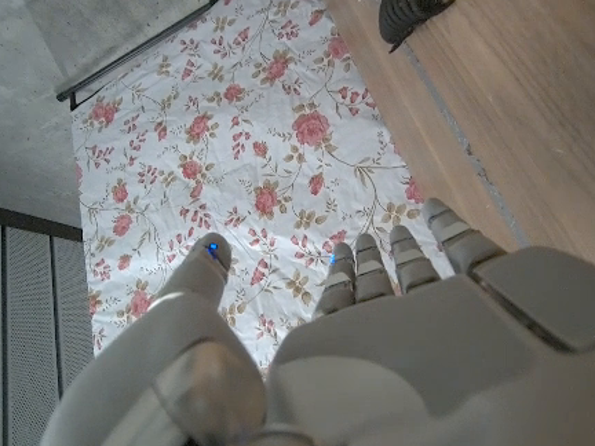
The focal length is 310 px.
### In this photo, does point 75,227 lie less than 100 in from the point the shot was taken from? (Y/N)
Y

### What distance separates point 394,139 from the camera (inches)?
approximately 23 in

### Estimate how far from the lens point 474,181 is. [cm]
approximately 31 cm

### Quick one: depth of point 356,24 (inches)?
approximately 20 in

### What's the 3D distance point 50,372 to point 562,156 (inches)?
approximately 69 in

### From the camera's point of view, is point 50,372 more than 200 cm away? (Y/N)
N

